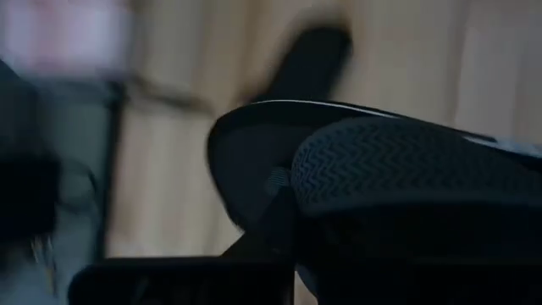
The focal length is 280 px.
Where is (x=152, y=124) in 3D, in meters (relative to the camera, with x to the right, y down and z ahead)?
(-0.212, -0.053, 0.478)

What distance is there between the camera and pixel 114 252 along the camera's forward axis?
505 mm

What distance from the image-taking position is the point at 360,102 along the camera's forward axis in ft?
1.06

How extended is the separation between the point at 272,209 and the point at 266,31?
1.169ft

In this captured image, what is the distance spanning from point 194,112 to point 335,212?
0.39m

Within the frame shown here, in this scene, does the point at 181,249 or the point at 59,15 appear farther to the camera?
the point at 181,249

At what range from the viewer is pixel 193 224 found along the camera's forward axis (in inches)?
16.80

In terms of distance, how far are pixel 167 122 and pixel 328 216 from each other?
43.5cm

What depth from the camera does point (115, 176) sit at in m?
0.52

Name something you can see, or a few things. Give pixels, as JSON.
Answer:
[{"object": "black slide", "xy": [406, 169]}]

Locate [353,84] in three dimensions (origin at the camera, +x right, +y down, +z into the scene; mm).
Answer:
(96, -85, 328)

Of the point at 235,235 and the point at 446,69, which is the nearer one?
the point at 446,69

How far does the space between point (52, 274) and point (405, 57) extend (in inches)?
29.47

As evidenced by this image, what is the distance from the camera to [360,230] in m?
0.07

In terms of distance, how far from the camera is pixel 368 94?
12.58 inches

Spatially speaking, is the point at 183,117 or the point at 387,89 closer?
the point at 387,89

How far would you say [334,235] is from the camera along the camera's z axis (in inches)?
2.69

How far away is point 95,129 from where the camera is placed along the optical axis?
52.5cm
